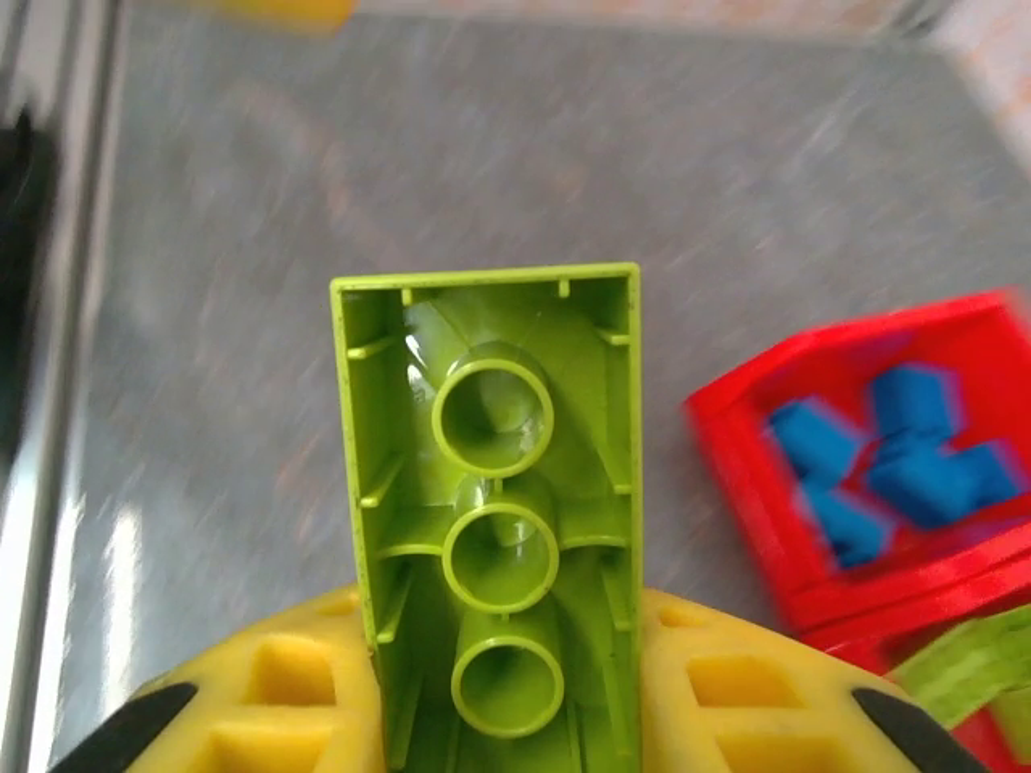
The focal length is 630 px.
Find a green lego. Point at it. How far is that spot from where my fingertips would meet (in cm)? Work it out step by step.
Where the fingertips would meet: at (524, 618), depth ~ 9.3 cm
Green lego: at (492, 382), depth ~ 7.9 cm
Forward = object depth - fingertip depth = 7.9 - 9.3 = -1.4 cm
Right of the fingertips ~ -0.4 cm
Down from the fingertips ~ -3.5 cm
Distance = sqrt(forward**2 + right**2 + down**2) = sqrt((-1.4)**2 + (-0.4)**2 + (-3.5)**2) = 3.8 cm
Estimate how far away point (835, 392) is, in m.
0.363
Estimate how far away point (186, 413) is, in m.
0.299
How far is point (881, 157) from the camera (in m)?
0.500
